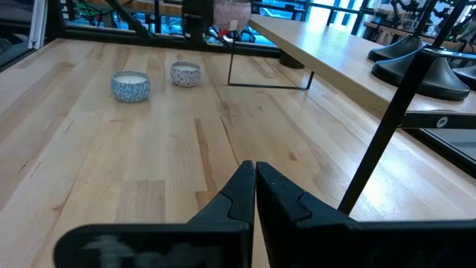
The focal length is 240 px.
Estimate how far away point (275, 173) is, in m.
0.092
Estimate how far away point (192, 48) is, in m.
0.722
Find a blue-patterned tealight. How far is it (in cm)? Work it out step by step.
Location: (129, 82)
Edges: (111, 86), (149, 86)
Span in the image = 149 - 111 = 38 px
Physical span ≈ 5.8 cm
Depth = focal length × physical span / span in the image = 240 × 5.8 / 38 = 36.6 cm
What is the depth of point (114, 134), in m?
0.317
